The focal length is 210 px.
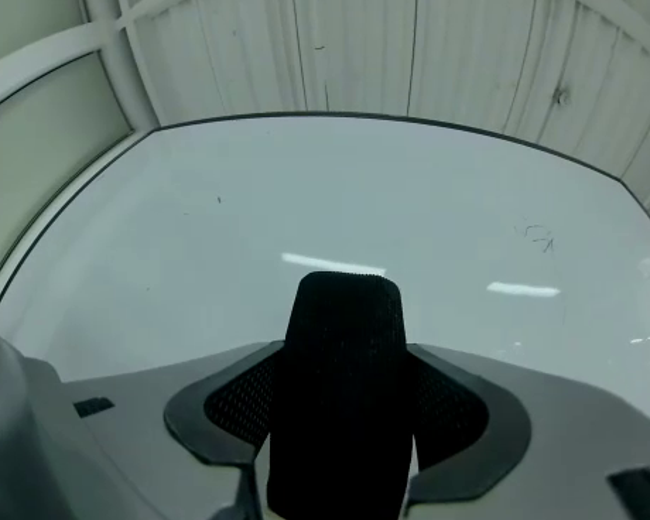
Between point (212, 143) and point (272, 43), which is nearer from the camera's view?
point (212, 143)

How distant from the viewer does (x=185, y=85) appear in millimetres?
1158

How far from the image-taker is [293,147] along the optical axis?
261mm

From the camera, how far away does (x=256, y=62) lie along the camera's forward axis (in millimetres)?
1052

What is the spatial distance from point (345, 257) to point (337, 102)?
1.445 metres

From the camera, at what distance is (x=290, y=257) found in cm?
15.8

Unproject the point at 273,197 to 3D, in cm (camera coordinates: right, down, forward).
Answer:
(-5.1, -6.1, 20.2)

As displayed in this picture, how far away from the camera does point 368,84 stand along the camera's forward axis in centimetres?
103.8

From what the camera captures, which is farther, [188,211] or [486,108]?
[486,108]

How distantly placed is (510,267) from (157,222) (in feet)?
1.103

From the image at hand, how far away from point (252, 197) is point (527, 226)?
277 millimetres

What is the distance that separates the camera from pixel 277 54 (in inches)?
39.06

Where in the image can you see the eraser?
(342, 400)

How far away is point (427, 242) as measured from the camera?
0.155 meters

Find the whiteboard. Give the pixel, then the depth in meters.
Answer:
(455, 215), 0.169 meters

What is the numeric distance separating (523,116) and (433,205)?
1677 millimetres

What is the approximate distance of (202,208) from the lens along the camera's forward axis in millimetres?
203

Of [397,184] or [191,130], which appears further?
[191,130]

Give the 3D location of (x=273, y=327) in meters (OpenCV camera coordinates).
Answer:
(-0.032, 0.041, 0.129)
